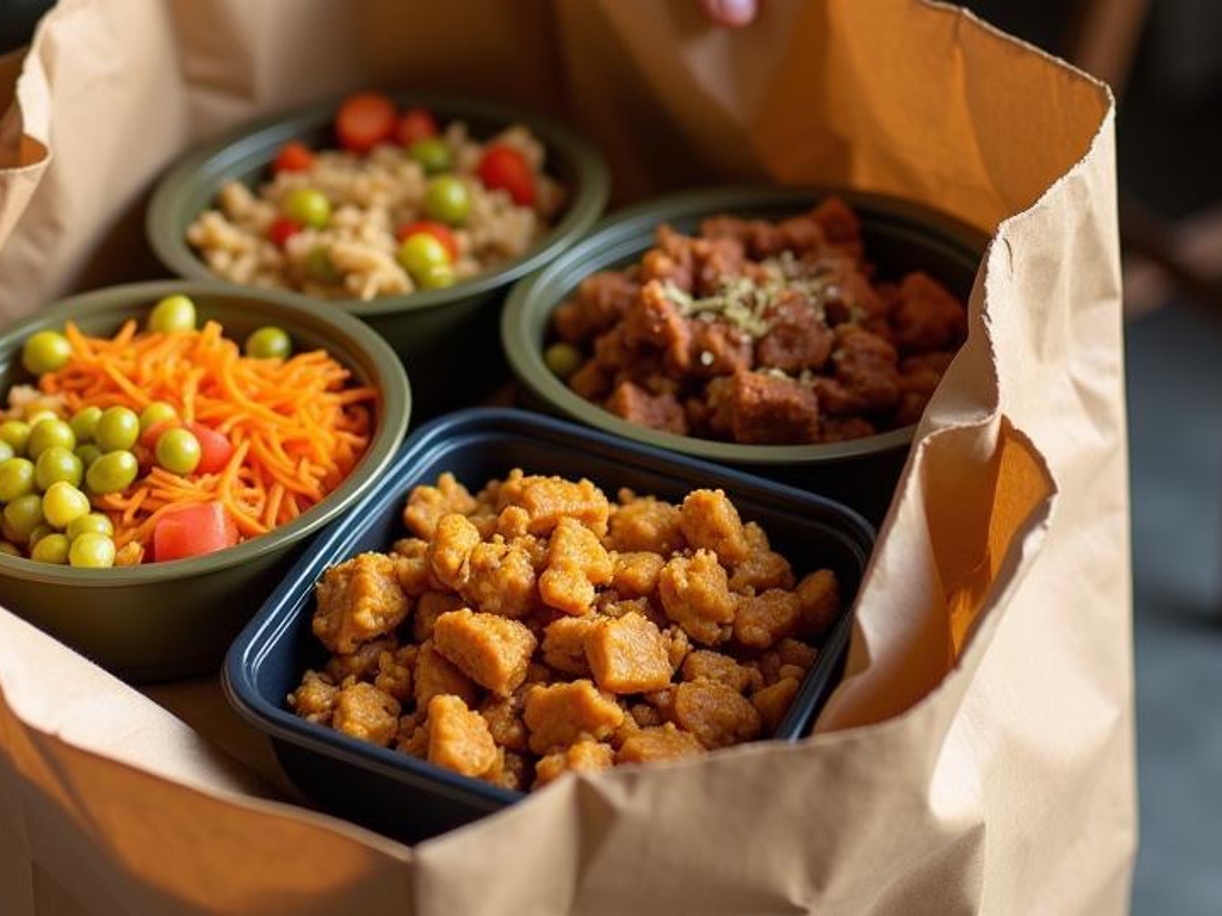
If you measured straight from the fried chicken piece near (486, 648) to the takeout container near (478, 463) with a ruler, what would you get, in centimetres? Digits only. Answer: 13.2
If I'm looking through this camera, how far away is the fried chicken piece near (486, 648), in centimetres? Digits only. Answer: 101.0
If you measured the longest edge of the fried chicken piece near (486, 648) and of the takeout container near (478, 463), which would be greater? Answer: takeout container
